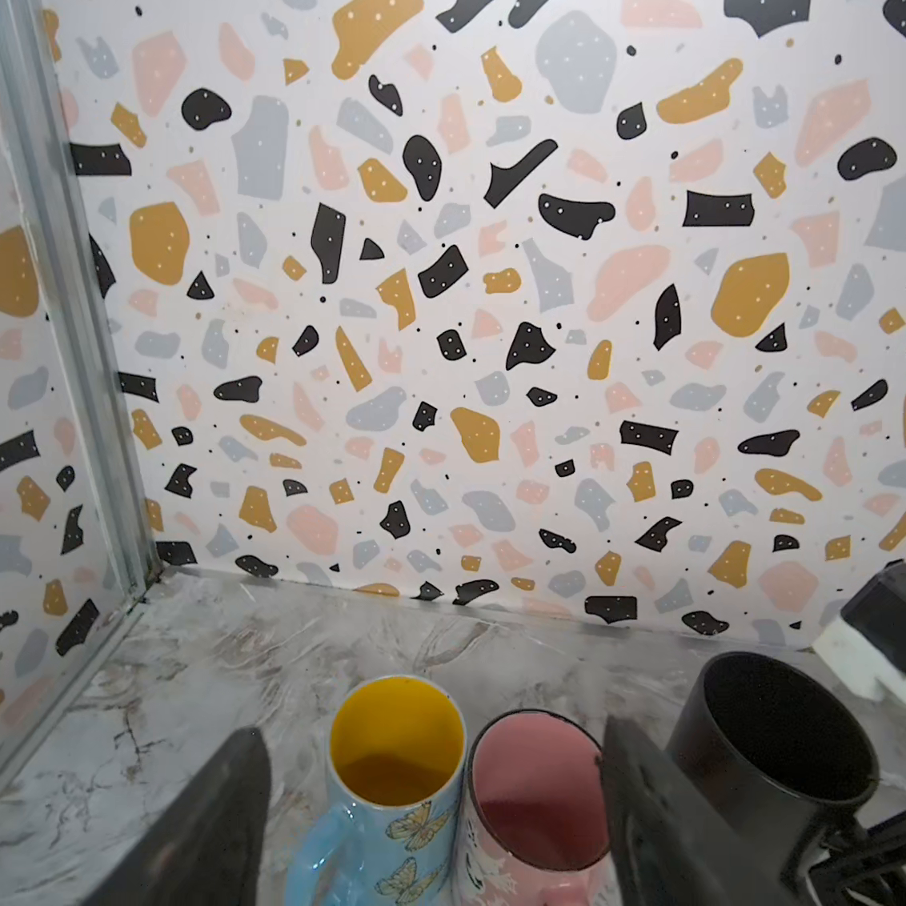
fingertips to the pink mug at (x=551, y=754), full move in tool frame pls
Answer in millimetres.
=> right: 75mm / down: 224mm / forward: 161mm
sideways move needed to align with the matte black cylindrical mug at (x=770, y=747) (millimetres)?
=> right: 200mm
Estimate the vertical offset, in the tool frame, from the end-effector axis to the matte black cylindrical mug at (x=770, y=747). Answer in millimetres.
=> down: 202mm
